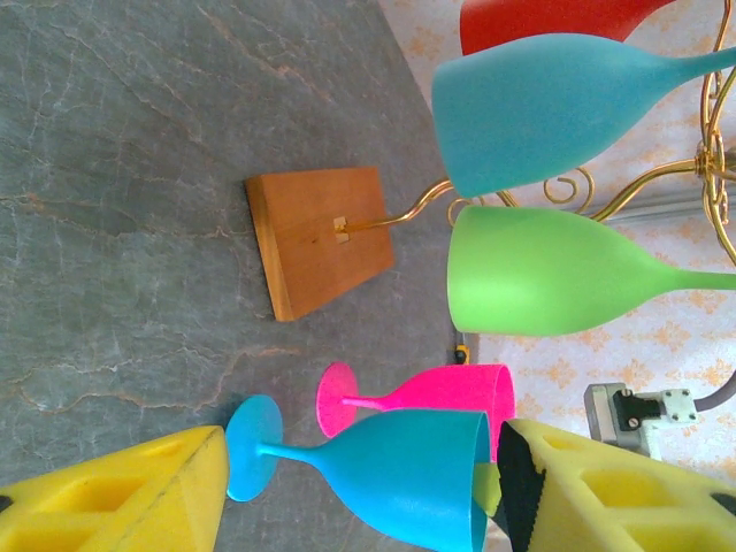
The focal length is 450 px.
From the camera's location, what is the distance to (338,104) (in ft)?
1.668

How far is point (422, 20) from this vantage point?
2.132 ft

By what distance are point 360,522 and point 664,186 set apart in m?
0.833

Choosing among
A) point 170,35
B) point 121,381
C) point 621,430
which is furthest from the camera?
point 170,35

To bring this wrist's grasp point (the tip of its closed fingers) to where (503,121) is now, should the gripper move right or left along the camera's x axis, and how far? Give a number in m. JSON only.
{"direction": "right", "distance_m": 0.071}

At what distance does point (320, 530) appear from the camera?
1.366 ft

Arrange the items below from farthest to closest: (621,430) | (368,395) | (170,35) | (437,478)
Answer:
(368,395) → (170,35) → (621,430) → (437,478)

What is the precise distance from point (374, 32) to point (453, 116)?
1.460 feet

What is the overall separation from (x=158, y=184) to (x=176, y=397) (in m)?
0.139

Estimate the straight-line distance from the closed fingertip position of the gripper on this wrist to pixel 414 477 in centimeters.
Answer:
15.9

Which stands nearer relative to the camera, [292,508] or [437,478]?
[437,478]

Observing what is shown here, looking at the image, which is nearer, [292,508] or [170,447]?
[170,447]

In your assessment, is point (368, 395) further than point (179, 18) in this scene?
Yes

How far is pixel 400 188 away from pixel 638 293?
436mm

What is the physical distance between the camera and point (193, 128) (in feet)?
1.059

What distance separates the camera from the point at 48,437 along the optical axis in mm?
225

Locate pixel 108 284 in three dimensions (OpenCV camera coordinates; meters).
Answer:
(-0.146, 0.004, 0.259)

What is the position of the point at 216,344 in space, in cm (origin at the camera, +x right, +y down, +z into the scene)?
(-10.5, 4.9, 32.5)

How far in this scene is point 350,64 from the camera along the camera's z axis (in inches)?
21.22

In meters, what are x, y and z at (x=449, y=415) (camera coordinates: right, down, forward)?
(0.049, 0.079, 0.257)

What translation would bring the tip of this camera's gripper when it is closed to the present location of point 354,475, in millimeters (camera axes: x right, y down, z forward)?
(-5, 76, 157)

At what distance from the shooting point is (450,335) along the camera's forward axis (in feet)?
2.589

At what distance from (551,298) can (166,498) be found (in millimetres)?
227

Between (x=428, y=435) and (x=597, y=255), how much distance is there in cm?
13.4

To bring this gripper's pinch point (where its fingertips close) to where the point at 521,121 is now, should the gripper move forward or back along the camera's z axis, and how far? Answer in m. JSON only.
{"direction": "forward", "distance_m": 0.134}

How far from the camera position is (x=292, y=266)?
37.9cm

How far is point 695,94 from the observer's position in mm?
692
